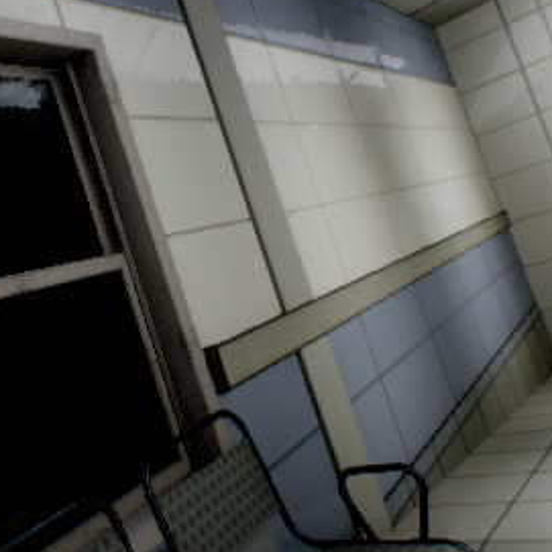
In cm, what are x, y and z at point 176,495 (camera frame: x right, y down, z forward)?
(-30, 63, 192)

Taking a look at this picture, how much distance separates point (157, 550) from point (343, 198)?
2.52m

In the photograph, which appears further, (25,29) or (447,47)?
(447,47)

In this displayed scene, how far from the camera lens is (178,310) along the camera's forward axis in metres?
2.42

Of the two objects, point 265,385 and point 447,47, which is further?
point 447,47

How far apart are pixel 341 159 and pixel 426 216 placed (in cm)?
137

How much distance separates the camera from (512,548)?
2.87m

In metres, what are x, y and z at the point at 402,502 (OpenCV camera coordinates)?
(0.61, 1.13, 3.55)

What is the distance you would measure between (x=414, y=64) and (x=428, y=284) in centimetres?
255

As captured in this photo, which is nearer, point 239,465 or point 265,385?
point 239,465

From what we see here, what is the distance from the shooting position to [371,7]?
5750mm

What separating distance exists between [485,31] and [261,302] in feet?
18.4

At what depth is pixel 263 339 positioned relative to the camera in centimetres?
280

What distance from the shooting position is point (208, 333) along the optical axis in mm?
2578

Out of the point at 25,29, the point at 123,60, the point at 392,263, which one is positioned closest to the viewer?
the point at 25,29

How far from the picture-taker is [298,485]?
283 cm

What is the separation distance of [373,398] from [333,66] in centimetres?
229

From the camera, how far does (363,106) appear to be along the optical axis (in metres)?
4.84

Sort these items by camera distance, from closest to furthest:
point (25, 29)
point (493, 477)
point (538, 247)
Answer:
point (25, 29) → point (493, 477) → point (538, 247)

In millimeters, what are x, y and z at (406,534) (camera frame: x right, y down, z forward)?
(572, 1187, 3256)

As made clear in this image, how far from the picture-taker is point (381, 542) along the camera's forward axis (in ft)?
6.94

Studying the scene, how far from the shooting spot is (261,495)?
7.28 ft

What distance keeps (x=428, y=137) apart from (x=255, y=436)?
412 centimetres
